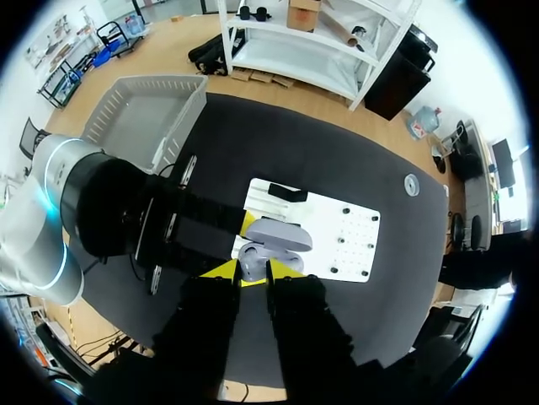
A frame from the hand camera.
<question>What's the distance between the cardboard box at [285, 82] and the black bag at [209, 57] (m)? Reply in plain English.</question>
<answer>The straight-line distance between the cardboard box at [285, 82] and the black bag at [209, 57] is 0.712 meters.</answer>
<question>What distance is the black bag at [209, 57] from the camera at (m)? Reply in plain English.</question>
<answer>From where the picture was taken, the black bag at [209, 57] is about 1.156 meters away.</answer>
